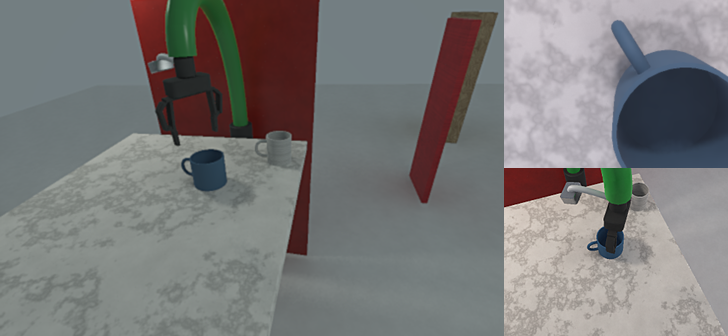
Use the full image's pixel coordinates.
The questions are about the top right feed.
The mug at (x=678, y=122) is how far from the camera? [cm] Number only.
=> 29.9
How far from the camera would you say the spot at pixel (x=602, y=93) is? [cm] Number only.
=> 30.0
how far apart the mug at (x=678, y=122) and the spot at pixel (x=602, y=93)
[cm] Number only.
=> 6.9
